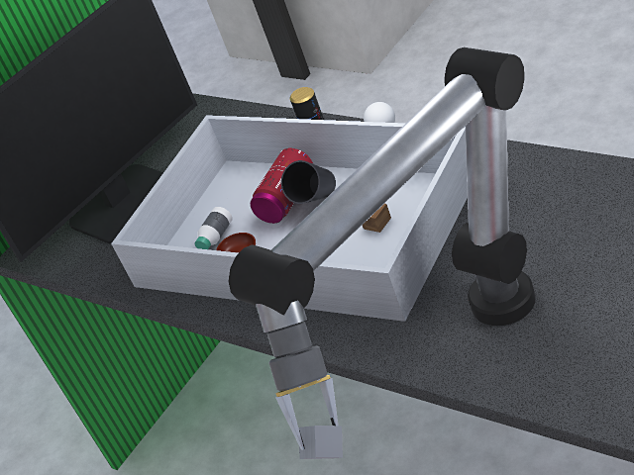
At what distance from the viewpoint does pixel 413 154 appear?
1858 millimetres

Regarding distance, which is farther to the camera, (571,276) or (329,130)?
(329,130)

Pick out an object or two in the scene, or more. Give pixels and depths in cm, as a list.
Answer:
- cup [306,182]: 250.5 cm
- monitor [87,126]: 256.3 cm

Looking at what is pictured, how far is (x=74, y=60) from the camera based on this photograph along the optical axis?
8.191 feet

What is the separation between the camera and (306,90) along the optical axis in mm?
2575

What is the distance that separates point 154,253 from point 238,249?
0.181 metres

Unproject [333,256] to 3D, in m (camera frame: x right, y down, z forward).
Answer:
(0.031, 0.037, 2.363)

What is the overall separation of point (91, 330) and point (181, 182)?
1.887ft

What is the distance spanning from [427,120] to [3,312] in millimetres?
2213

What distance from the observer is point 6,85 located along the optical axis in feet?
7.850

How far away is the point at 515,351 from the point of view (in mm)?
2054

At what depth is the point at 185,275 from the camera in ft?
7.778

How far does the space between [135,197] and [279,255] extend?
38.10 inches

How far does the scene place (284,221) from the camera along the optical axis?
8.162 feet

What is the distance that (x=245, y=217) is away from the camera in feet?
8.319

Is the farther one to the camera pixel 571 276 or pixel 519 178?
pixel 519 178

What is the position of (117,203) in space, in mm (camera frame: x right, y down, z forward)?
(-434, -74, 2690)

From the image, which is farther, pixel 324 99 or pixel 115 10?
pixel 324 99
